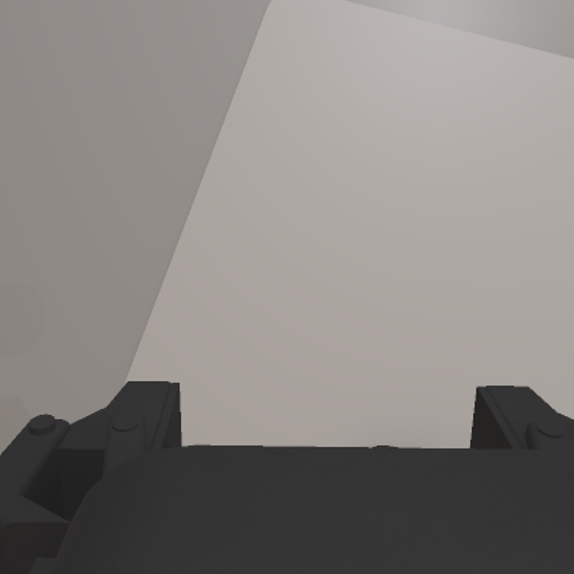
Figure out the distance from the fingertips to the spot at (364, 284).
Close to 12.8 centimetres.
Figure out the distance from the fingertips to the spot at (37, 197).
Close to 19.6 centimetres.
